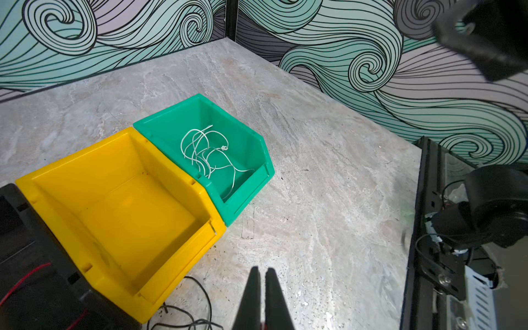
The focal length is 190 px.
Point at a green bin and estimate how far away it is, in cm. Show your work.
Location: (242, 200)
Opposite edges: (173, 105), (256, 194)
Span in pixels = √((256 − 173)² + (194 − 105)²) = 122 px
Real span ≈ 18.3 cm
Distance = focal length × real span ÷ span in pixels = 190 × 18.3 ÷ 122 = 28.5 cm
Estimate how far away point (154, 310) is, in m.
0.187
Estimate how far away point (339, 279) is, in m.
0.268
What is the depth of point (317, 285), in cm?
25.9
